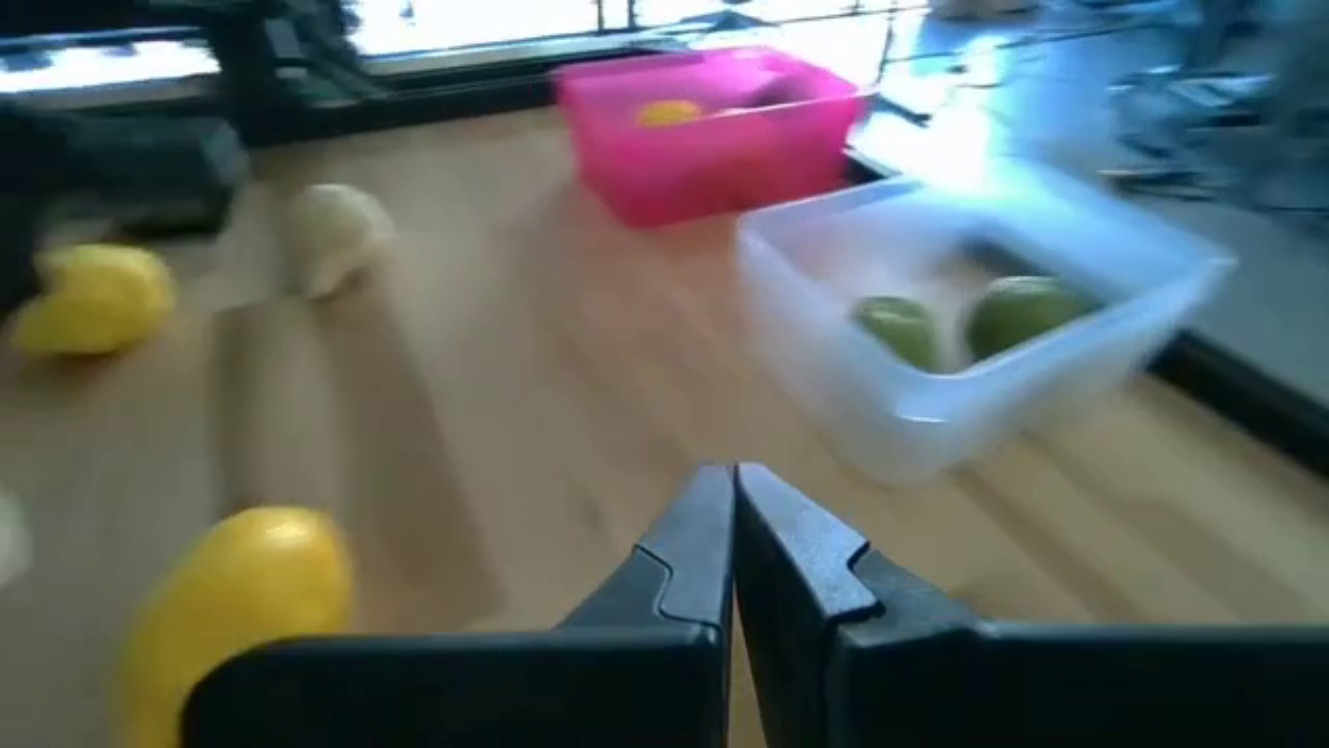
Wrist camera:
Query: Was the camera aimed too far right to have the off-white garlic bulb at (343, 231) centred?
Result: yes
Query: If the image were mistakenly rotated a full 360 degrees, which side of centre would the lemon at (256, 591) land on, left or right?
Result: left
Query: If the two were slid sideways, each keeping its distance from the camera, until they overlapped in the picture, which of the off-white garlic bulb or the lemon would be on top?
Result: the lemon
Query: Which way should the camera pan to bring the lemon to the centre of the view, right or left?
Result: left
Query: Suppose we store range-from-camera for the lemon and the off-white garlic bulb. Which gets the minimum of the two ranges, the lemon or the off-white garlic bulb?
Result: the lemon
